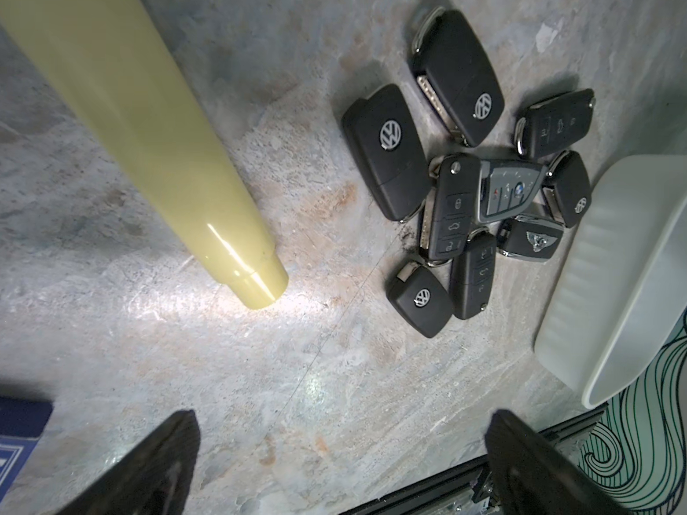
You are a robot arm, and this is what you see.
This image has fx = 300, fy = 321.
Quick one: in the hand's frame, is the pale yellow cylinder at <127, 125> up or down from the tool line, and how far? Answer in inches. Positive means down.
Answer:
-3.2
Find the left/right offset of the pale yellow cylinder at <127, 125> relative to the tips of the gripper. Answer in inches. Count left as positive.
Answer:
2.4
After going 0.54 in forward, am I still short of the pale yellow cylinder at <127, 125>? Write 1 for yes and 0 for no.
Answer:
1
